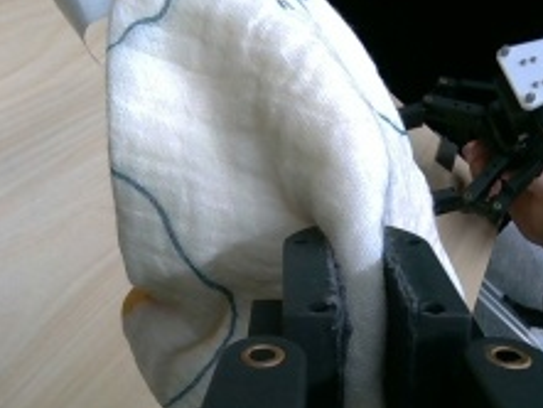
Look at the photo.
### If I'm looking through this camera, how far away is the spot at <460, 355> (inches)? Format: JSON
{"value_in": 2.8}

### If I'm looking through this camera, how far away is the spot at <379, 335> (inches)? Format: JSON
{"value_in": 3.5}

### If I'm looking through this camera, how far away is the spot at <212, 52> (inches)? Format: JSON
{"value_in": 4.1}

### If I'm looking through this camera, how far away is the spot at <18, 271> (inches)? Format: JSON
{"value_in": 10.9}

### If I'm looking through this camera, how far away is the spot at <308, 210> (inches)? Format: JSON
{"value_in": 4.0}

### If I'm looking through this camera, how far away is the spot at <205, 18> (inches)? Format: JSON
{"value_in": 4.1}

